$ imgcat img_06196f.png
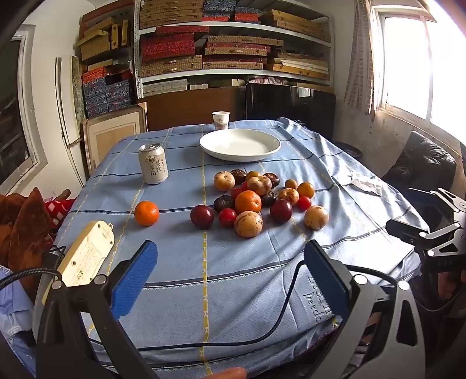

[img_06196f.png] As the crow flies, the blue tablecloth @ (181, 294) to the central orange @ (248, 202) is 7 inches.
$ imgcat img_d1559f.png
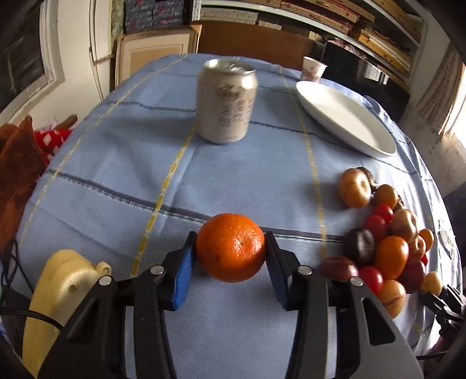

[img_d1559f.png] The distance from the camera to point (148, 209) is 6 inches.
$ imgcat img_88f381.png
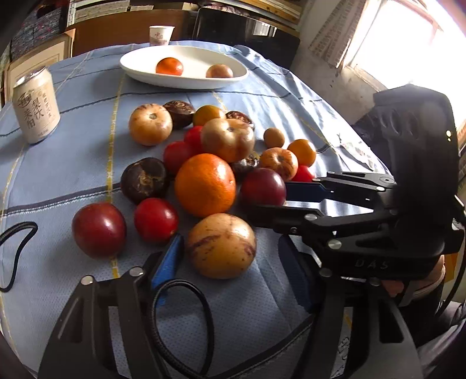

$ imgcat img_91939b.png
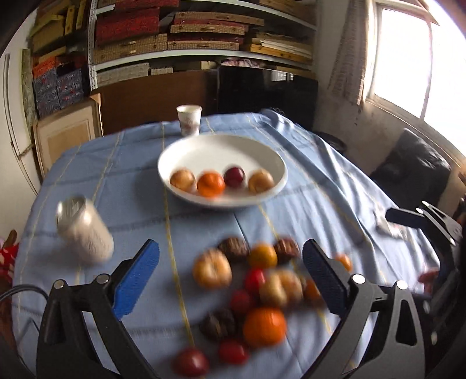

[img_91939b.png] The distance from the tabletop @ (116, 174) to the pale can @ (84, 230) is 9 inches.
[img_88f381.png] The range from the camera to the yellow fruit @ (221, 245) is 4 inches.
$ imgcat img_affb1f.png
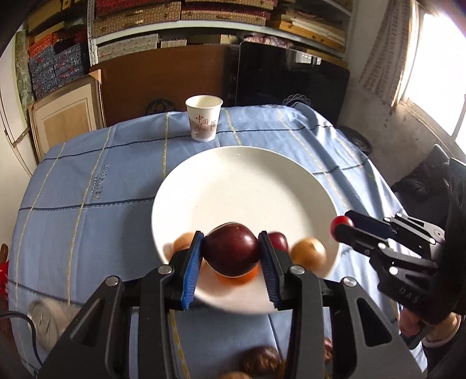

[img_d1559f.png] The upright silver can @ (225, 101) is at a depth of 6 inches.
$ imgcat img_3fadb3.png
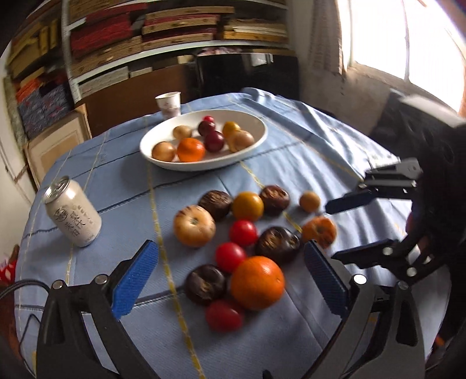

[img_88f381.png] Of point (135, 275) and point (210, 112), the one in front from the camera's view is point (135, 275).
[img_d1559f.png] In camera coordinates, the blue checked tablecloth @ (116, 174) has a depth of 6 inches.
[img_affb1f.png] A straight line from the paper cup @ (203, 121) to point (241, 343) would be 14 inches long.
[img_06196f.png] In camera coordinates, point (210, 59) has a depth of 48 inches.
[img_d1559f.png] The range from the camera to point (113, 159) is 7 inches.
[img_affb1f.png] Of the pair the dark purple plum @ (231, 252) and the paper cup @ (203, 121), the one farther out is the paper cup.
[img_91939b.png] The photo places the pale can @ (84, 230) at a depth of 6 inches.
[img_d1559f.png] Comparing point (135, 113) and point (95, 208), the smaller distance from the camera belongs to point (95, 208).
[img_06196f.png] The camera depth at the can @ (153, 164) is 15 inches.
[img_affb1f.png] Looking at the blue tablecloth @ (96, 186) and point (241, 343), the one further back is the blue tablecloth @ (96, 186).
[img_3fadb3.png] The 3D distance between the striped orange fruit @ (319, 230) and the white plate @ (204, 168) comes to 7 inches.
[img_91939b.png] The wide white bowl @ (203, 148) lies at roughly 17 inches from the camera.
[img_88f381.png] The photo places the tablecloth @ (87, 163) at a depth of 5 inches.
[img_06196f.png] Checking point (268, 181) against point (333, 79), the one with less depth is point (268, 181).
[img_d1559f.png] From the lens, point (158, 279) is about 3 inches away.
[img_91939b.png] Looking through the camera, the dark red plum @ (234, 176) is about 12 inches away.
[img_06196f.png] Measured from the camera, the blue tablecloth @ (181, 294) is 7 inches away.
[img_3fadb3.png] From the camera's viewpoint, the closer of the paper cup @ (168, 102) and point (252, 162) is point (252, 162).
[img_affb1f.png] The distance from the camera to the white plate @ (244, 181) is 12 inches.
